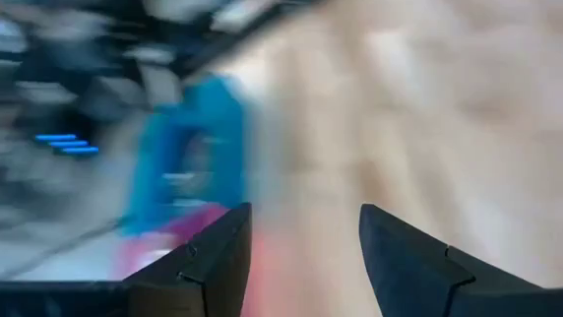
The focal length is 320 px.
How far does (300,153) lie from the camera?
44.9cm

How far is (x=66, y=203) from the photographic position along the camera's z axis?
10.330 feet

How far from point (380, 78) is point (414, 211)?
0.200 metres

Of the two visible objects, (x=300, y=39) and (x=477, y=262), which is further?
(x=300, y=39)

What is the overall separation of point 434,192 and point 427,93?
129 mm

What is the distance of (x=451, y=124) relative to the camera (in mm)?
338

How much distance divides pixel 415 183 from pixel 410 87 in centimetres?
13.4

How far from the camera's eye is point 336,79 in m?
0.484

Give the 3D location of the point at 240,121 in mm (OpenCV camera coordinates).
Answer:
(-64, -57, 500)

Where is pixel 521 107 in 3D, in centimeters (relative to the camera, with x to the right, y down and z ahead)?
(23.0, -4.9, 30.5)

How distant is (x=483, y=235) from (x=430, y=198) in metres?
0.057

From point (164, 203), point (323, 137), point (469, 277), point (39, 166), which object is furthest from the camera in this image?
point (39, 166)

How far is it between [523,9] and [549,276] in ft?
0.964

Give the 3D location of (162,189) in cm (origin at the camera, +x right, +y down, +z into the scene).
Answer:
(-20.1, 5.3, 53.7)

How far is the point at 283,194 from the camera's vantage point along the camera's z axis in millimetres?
425

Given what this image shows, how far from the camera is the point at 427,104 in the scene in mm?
367

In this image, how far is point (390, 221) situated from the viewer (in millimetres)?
88

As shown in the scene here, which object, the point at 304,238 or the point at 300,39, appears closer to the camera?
the point at 304,238

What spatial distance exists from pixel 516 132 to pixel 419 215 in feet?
0.383

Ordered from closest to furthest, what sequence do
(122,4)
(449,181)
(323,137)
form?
(449,181), (122,4), (323,137)

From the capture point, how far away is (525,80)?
1.036 ft

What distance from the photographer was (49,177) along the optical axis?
121.74 inches

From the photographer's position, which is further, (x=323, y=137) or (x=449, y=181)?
(x=323, y=137)
